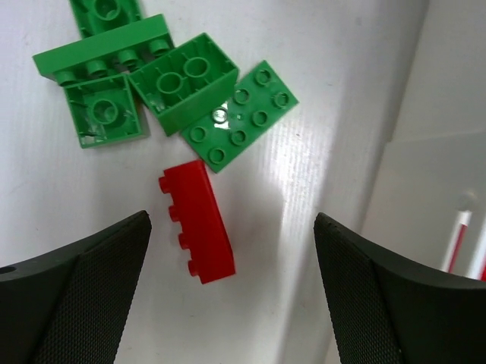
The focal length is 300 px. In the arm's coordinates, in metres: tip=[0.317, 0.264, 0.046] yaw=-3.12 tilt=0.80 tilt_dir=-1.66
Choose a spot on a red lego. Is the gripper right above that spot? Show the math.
Red lego: pixel (186, 181)
Going straight down, the gripper lands at: (226, 208)
Offset right in the picture ≈ -0.022 m
Offset up in the picture ≈ 0.018 m
Picture right, in the arm's axes = (cos(yaw), sin(yaw)) = (cos(-3.12), sin(-3.12)) = (-1.000, -0.022)
Picture up, in the arm's axes = (-sin(yaw), cos(yaw)) = (0.022, -1.000)
Move = offset right · picture right + offset up · picture up = -0.022 · (-1.000, -0.022) + 0.018 · (0.022, -1.000) = (0.022, -0.018) m
Target = tip + move = (0.317, 0.264) + (0.022, -0.018) = (0.339, 0.246) m
Distance to move = √(0.022² + (-0.018)²) = 0.028 m
Lined up (within 0.02 m)? 0.028 ≥ 0.02, so no
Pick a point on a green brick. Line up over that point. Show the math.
Green brick: pixel (103, 54)
Going straight down, the gripper lands at: (226, 208)
Offset right in the picture ≈ -0.060 m
Offset up in the picture ≈ 0.079 m
Picture right, in the arm's axes = (cos(yaw), sin(yaw)) = (cos(-3.12), sin(-3.12)) = (-1.000, -0.022)
Picture up, in the arm's axes = (-sin(yaw), cos(yaw)) = (0.022, -1.000)
Move = offset right · picture right + offset up · picture up = -0.060 · (-1.000, -0.022) + 0.079 · (0.022, -1.000) = (0.062, -0.078) m
Target = tip + move = (0.317, 0.264) + (0.062, -0.078) = (0.379, 0.186) m
Distance to move = √(0.062² + (-0.078)²) = 0.100 m
Lined up before moving (within 0.02 m)? 0.100 ≥ 0.02, so no
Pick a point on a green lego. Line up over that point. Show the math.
Green lego: pixel (218, 136)
Going straight down, the gripper lands at: (226, 208)
Offset right in the picture ≈ -0.005 m
Offset up in the picture ≈ 0.043 m
Picture right, in the arm's axes = (cos(yaw), sin(yaw)) = (cos(-3.12), sin(-3.12)) = (-1.000, -0.022)
Picture up, in the arm's axes = (-sin(yaw), cos(yaw)) = (0.022, -1.000)
Move = offset right · picture right + offset up · picture up = -0.005 · (-1.000, -0.022) + 0.043 · (0.022, -1.000) = (0.006, -0.043) m
Target = tip + move = (0.317, 0.264) + (0.006, -0.043) = (0.323, 0.221) m
Distance to move = √(0.006² + (-0.043)²) = 0.043 m
Lined up before moving (within 0.02 m)? 0.043 ≥ 0.02, so no
